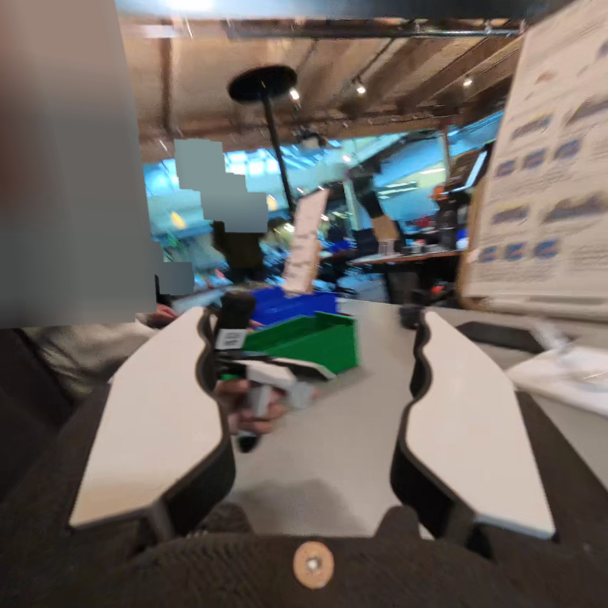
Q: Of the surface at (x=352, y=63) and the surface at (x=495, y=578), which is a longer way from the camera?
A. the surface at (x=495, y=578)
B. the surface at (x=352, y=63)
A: B.
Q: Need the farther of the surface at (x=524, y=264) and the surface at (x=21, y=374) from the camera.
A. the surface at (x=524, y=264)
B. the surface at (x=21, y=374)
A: A.
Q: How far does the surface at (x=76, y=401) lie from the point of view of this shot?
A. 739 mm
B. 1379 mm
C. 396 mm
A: C.
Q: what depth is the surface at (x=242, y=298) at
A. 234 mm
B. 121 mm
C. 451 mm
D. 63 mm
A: C.
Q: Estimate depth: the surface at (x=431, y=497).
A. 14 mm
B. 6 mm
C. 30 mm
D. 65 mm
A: D.
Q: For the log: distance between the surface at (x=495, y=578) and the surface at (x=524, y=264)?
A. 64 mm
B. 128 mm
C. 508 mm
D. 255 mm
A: C.
